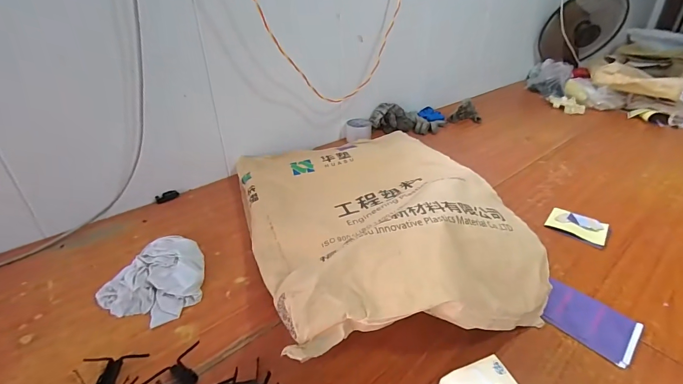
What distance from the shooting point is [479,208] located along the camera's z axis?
0.62 meters

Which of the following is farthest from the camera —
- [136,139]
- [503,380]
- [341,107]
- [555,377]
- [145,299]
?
[341,107]

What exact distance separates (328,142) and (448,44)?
668 mm

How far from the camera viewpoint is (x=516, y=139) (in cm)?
115.8

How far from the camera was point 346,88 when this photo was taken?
42.44 inches

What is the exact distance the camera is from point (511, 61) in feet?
5.41

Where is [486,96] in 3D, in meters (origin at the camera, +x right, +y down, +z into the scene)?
(0.705, -0.464, 1.650)

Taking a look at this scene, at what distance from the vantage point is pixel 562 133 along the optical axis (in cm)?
124.2

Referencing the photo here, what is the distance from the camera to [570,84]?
4.840ft

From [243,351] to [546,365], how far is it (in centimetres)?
45.1

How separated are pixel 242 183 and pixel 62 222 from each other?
0.40m

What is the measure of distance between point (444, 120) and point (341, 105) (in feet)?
1.36

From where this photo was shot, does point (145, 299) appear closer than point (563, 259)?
Yes

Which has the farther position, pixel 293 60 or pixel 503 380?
pixel 293 60

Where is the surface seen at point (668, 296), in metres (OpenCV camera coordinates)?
(0.592, 0.189, 0.603)

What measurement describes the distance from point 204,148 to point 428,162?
0.56 meters

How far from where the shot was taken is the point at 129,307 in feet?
1.98

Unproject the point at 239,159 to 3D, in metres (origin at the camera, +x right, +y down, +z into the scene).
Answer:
(-0.272, -0.088, 0.968)

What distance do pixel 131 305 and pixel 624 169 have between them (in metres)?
1.25

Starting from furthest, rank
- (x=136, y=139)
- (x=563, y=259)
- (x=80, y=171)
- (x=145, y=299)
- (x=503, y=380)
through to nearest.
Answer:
(x=80, y=171)
(x=136, y=139)
(x=563, y=259)
(x=145, y=299)
(x=503, y=380)

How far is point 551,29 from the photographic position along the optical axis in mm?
1595

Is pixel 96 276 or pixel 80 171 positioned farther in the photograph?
pixel 80 171

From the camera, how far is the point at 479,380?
422mm
